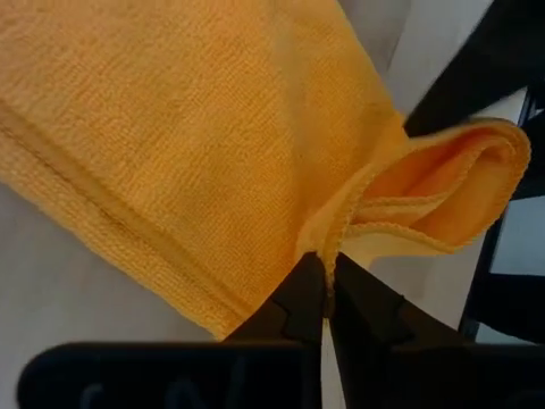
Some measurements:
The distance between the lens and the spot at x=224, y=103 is 13.4 cm.
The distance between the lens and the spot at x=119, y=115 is 11.6 cm.
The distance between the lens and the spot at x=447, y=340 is 5.7 cm.
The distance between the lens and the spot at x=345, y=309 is 7.7 cm.
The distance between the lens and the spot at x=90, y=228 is 11.4 cm.
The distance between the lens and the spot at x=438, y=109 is 13.1 cm.
